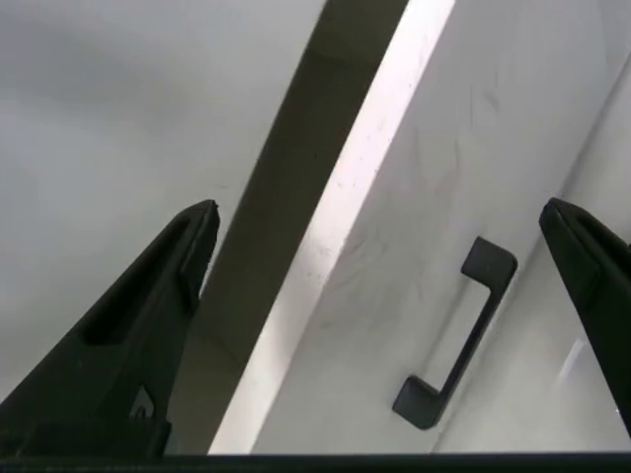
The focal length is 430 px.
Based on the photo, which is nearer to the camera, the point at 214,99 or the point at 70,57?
the point at 70,57

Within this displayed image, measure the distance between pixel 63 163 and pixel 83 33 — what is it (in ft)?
0.113

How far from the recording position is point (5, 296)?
12.5 centimetres

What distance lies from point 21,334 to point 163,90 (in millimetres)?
82

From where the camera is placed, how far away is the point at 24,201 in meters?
0.121

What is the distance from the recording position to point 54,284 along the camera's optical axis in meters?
0.131

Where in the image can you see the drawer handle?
(472, 344)

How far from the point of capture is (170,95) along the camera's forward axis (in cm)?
13.2

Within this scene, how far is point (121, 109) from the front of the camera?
0.126 meters

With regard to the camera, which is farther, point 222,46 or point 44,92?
point 222,46

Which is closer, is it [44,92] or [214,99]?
[44,92]

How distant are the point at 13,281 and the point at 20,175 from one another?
29mm

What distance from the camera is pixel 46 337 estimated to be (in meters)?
0.136

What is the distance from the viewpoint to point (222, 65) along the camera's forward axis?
14.0 cm

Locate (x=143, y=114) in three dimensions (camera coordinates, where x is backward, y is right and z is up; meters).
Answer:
(-0.130, -0.050, 0.035)

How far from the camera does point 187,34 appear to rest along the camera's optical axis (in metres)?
0.129

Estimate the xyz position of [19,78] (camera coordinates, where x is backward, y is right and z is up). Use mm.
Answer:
(-114, -73, 39)

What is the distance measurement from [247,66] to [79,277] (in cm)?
8.5
